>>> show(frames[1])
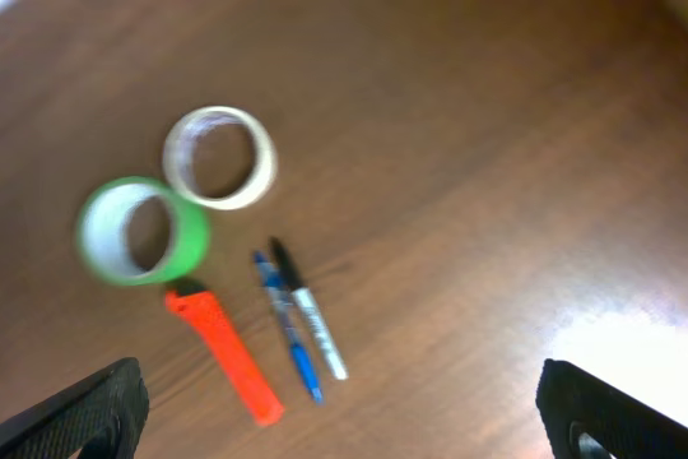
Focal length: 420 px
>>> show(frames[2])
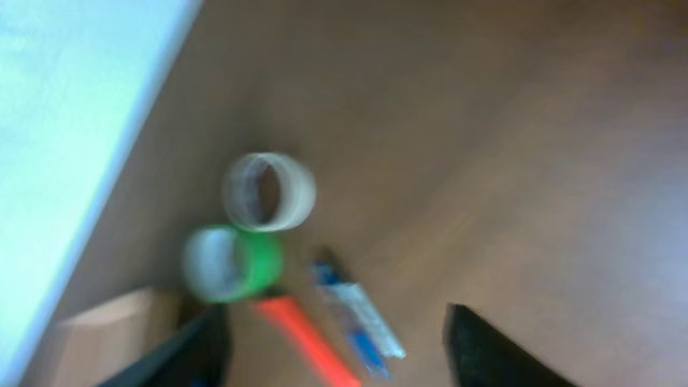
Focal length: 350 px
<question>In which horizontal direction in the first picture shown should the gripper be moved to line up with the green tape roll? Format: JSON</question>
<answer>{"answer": "left"}</answer>
